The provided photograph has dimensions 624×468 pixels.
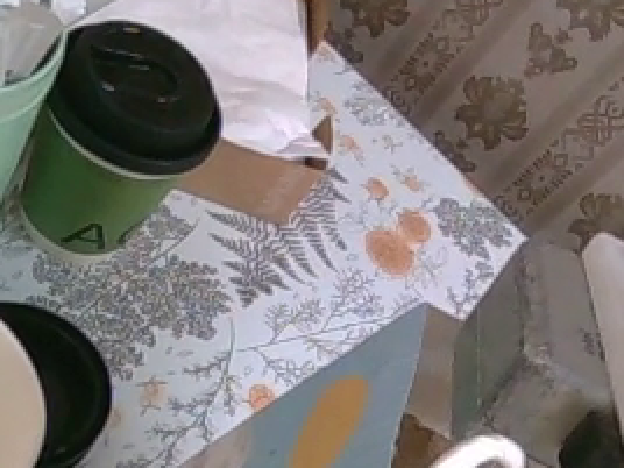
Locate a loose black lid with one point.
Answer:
[52,390]

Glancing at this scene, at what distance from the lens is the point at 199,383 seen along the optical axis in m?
0.509

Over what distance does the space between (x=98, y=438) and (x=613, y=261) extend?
14.60 inches

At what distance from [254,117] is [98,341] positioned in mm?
172

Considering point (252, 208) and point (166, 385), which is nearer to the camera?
point (166, 385)

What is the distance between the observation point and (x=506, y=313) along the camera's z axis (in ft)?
0.444

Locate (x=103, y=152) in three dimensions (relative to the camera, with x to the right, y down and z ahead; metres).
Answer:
(-0.097, -0.037, 0.432)

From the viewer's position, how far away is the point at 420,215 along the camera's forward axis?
69.4 cm

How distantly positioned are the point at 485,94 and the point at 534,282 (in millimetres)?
674

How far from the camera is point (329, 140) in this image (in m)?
0.592

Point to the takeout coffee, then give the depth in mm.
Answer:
[122, 140], 430 mm

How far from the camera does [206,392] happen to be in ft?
1.665

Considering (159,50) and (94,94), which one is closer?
(94,94)

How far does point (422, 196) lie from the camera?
70.9cm

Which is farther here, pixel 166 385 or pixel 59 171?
pixel 166 385

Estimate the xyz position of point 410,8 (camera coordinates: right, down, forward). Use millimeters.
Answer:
(84, -190, 789)

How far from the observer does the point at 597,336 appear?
0.126 m

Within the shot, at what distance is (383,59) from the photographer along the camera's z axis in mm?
826

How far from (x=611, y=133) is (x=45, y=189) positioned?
0.469 metres
